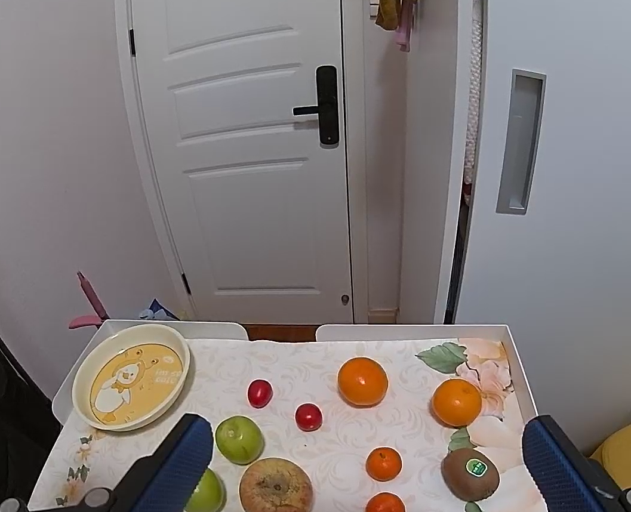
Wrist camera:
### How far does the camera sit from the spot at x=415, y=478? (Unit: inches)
12.5

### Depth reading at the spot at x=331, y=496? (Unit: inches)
12.4

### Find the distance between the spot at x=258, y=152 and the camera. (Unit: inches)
50.1

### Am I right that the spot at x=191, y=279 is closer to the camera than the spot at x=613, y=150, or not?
no

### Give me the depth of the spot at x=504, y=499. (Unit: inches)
10.8

